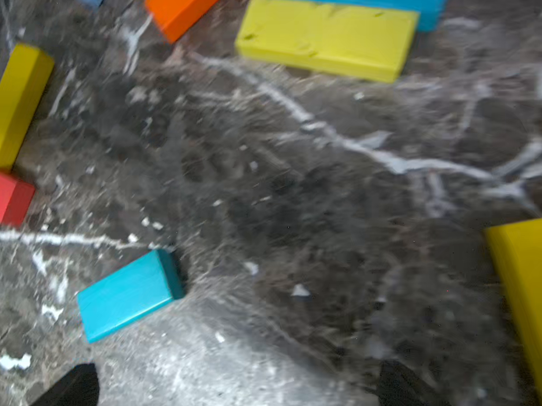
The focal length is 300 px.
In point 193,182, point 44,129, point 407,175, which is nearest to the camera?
point 407,175

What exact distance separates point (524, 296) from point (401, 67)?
0.11 meters

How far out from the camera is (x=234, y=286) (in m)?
0.16

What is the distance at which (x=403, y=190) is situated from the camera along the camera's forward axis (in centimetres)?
15.7

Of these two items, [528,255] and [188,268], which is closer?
[528,255]

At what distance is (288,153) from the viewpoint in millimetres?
171

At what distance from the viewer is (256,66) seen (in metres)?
0.18

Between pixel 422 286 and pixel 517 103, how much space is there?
0.300 ft

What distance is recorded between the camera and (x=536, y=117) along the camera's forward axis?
15.3 cm

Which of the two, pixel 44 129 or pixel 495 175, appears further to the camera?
pixel 44 129

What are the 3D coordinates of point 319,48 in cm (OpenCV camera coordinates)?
(2.4, -7.6, 16.3)

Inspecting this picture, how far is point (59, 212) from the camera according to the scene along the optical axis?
19.4 centimetres

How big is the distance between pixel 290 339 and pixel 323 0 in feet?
0.55

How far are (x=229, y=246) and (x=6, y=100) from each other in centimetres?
20.4

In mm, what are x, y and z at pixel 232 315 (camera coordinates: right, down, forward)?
(-22, 58, 162)

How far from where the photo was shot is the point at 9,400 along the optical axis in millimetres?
177

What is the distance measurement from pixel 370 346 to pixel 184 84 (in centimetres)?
17.8

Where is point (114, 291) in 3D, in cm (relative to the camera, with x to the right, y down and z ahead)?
(-9.1, 4.8, 16.1)

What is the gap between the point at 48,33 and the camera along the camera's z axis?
0.737 ft

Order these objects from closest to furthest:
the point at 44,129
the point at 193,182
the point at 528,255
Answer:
the point at 528,255
the point at 193,182
the point at 44,129

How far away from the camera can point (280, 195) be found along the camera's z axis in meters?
0.17

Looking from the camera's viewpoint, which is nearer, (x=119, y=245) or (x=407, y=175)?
(x=407, y=175)

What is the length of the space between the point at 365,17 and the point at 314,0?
0.096 ft
